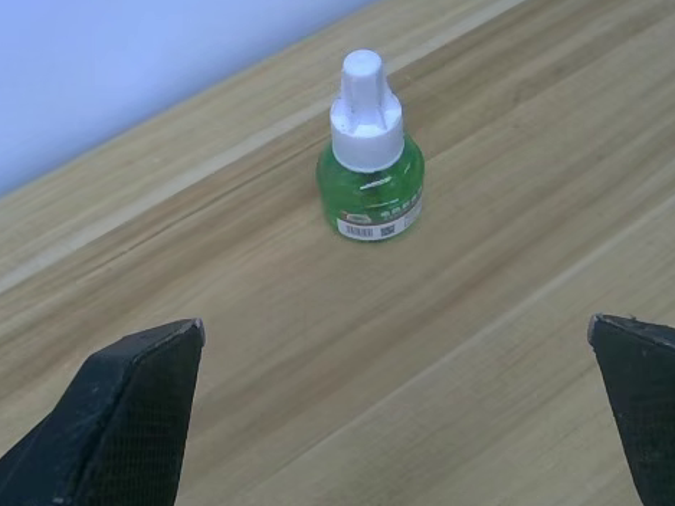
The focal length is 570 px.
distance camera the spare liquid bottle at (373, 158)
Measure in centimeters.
21.1
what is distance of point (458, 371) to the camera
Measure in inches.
8.5
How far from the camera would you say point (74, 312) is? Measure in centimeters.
24.5
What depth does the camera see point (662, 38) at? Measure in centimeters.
30.1
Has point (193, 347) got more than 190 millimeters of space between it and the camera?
No.
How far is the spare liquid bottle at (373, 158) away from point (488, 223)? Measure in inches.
2.7
